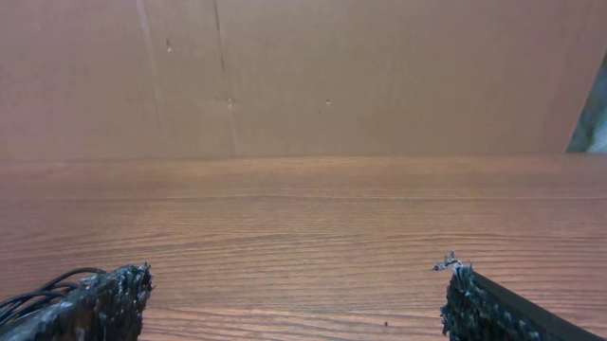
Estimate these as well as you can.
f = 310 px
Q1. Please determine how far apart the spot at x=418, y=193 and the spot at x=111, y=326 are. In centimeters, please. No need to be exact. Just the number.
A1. 47

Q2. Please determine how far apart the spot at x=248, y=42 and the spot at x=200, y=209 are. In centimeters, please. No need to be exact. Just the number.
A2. 31

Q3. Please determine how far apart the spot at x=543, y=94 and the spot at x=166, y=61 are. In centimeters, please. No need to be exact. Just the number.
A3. 70

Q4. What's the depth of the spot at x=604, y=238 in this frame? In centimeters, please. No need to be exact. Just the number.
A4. 37

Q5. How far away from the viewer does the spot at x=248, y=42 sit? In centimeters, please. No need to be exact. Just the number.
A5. 55

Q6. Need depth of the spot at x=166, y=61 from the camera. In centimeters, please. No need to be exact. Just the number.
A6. 58

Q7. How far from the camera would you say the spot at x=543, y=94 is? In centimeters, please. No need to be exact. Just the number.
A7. 56

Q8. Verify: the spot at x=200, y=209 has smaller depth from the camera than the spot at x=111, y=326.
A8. No

